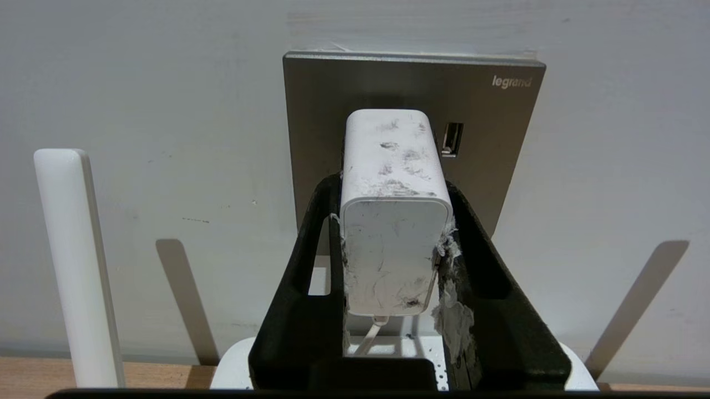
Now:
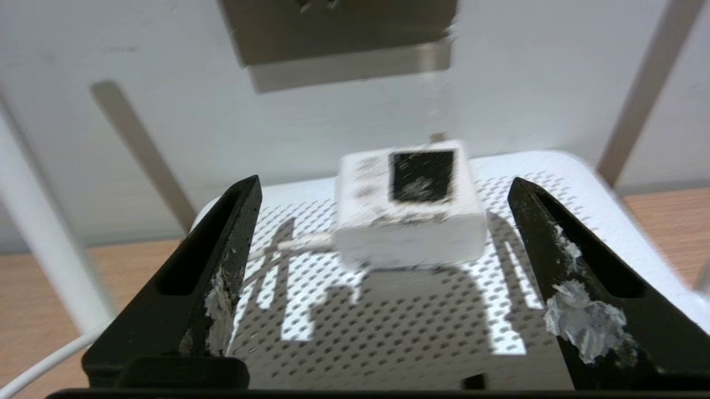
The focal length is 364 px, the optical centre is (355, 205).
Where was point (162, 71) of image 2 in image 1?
[227, 240]
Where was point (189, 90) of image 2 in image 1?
[245, 257]
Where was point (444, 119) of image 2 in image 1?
hidden
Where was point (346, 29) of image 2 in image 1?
hidden
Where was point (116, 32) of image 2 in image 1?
[197, 208]
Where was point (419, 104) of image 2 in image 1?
hidden
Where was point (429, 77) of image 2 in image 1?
hidden
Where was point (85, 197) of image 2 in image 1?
[113, 320]
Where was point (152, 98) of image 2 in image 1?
[209, 257]
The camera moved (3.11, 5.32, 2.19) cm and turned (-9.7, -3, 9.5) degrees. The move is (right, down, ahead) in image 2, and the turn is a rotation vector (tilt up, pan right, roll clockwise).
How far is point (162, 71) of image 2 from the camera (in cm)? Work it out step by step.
In image 1: (227, 240)
Lens distortion: small
Without the rotation = (227, 240) rotated by (9.7, 3, -9.5) degrees = (251, 197)
Disparity in y = 197 - 71 = 126 px
Pixels from centre = 197 - 205 = -8 px
Depth = (focal length * move down - pixels from centre * move ahead) / disparity = (364 * 5.32 - (-8) * 2.19) / 126 = (1936.48 - (-17.52)) / 126 = 1954 / 126 = 15.5 cm
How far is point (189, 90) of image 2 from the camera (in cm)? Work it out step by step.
In image 1: (245, 257)
Lens distortion: small
Without the rotation = (245, 257) rotated by (9.7, 3, -9.5) degrees = (272, 210)
Disparity in y = 210 - 90 = 120 px
Pixels from centre = 210 - 205 = 5 px
Depth = (focal length * move down - pixels from centre * move ahead) / disparity = (364 * 5.32 - 5 * 2.19) / 120 = (1936.48 - 10.95) / 120 = 1925.53 / 120 = 16.0 cm
